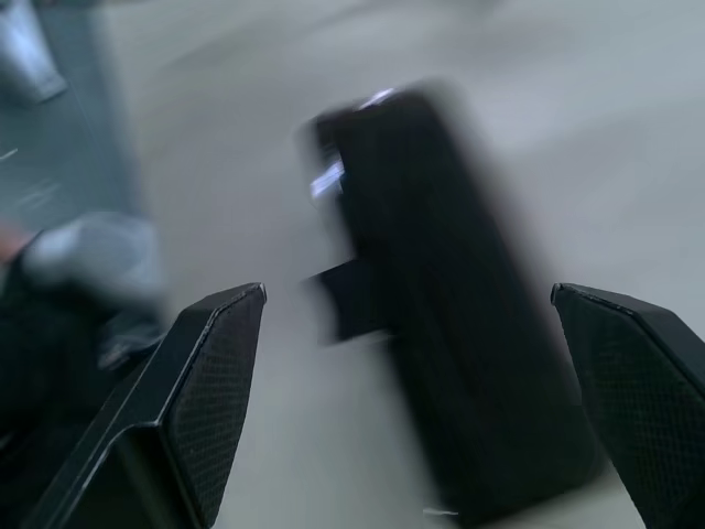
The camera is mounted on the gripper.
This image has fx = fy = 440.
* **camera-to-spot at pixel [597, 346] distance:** 83 millimeters
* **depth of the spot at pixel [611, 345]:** 78 millimeters
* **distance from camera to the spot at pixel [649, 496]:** 68 millimeters
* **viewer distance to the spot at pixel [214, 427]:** 69 millimeters
